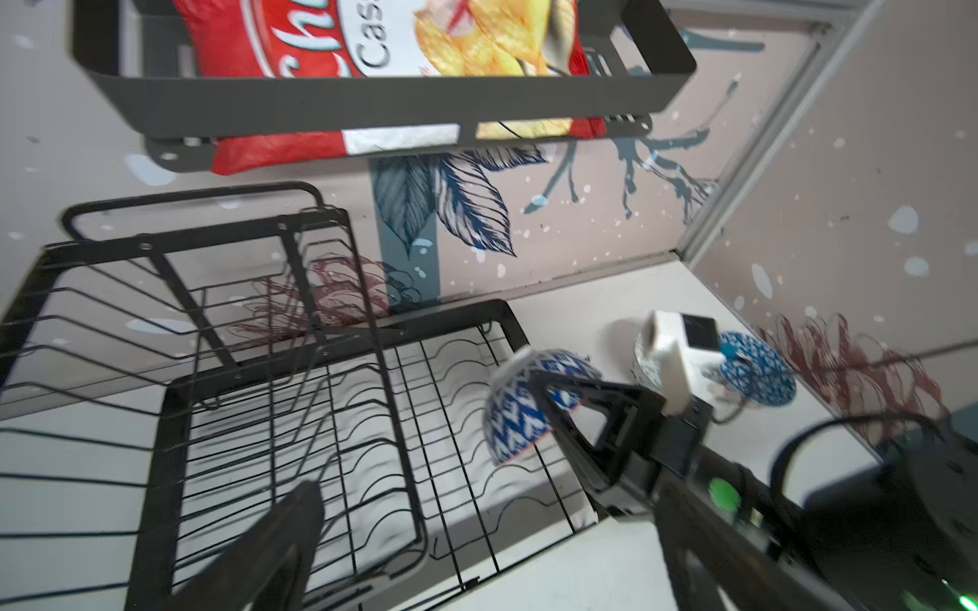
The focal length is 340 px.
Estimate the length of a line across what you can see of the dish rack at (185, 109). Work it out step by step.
Physical size ≈ 37.5 cm
Edges: (96, 86), (683, 86)
Size in pixels = 683 − 96 = 587 px
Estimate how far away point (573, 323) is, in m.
0.589
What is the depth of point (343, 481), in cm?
37.4
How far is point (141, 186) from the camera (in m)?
0.338
